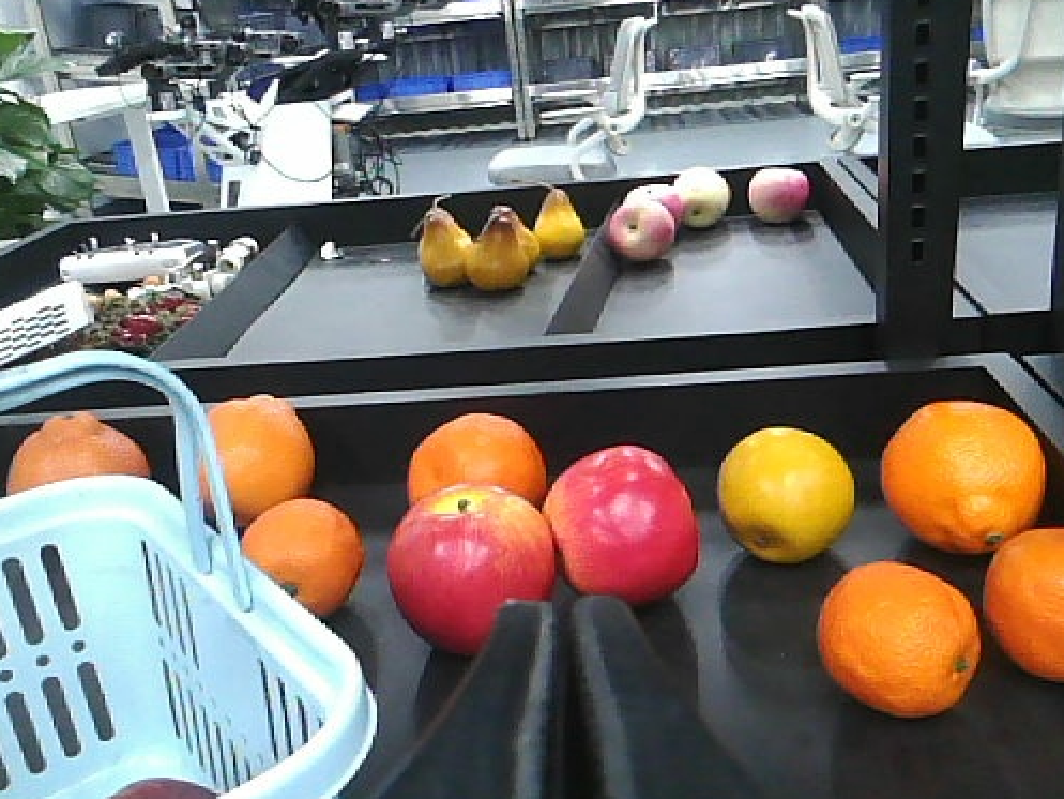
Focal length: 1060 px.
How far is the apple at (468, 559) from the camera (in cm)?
59.5
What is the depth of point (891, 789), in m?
0.487
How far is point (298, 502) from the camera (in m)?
0.671
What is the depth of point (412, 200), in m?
1.579
